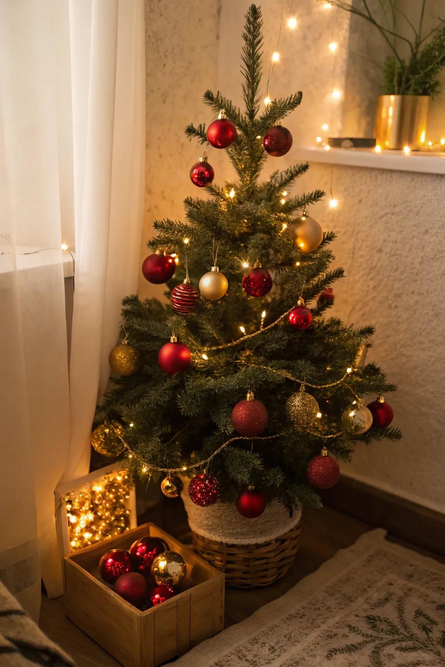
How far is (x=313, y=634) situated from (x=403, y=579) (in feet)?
1.04

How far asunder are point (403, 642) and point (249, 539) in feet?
1.28

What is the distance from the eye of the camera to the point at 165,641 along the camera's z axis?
135 cm

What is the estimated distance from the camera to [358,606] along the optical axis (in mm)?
1540

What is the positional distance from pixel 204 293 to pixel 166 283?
0.27 metres

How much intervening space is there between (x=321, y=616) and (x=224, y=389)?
0.60 m

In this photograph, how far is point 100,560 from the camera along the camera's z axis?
149 cm

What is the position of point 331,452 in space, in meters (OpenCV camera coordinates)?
(0.25, 0.27, 1.51)

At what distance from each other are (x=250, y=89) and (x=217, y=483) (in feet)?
2.65

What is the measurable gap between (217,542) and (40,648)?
691 millimetres

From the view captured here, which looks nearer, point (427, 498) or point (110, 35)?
point (110, 35)

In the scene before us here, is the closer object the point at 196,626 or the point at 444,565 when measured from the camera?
the point at 196,626

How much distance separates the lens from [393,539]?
183 cm

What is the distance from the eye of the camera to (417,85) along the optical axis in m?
1.72

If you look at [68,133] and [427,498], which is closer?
[68,133]

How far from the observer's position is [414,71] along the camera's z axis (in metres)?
1.74

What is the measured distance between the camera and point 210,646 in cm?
140

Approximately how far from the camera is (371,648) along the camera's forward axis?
4.63 feet

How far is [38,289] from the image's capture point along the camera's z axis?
1.39m

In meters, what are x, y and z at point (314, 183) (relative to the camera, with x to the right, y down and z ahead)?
(0.25, -0.41, 1.83)

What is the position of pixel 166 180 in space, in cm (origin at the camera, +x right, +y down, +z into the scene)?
(-16, -43, 185)
